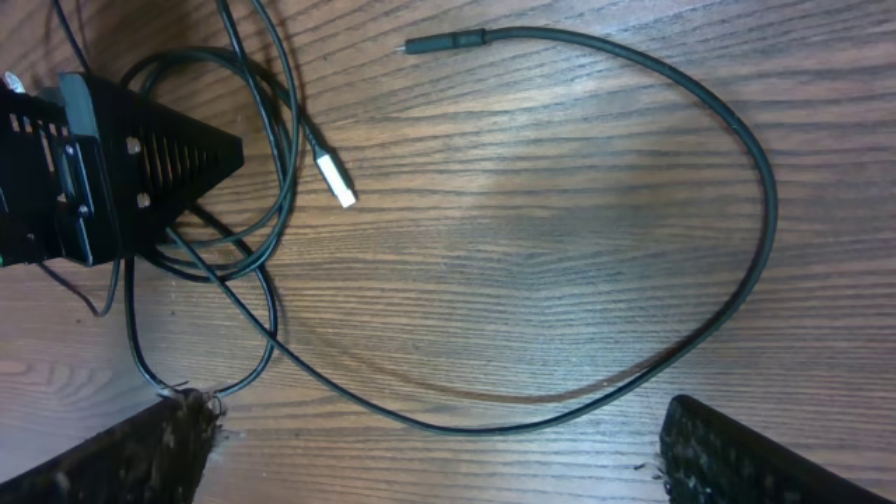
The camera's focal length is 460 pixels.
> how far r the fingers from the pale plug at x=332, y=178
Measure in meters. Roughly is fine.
Around 0.17 m, I'd say.
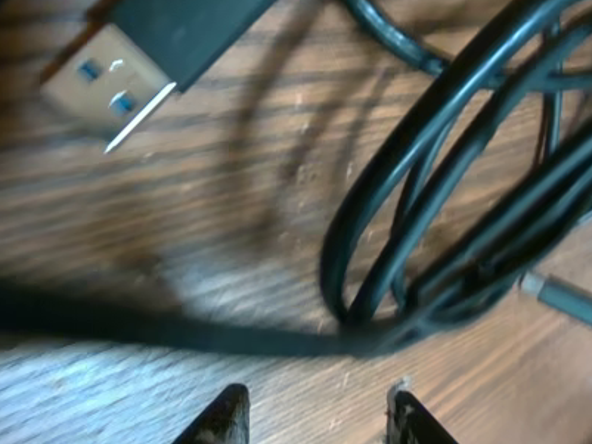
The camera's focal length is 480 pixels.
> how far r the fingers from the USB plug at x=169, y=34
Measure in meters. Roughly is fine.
Around 0.07 m, I'd say.
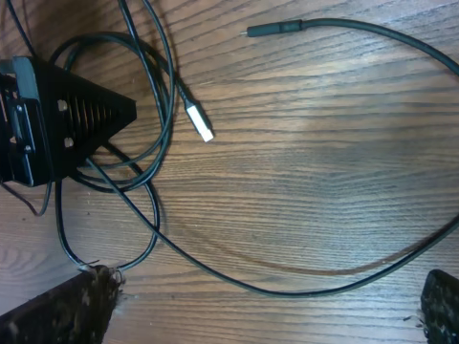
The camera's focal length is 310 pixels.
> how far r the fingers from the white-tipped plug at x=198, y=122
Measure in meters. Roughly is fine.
Around 0.17 m, I'd say.
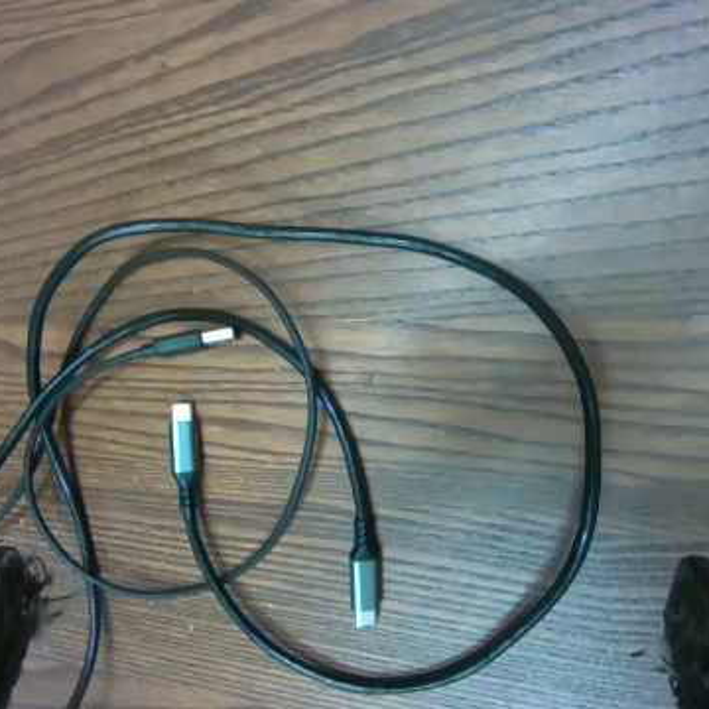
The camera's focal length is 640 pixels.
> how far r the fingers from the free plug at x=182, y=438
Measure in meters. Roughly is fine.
Around 0.18 m, I'd say.
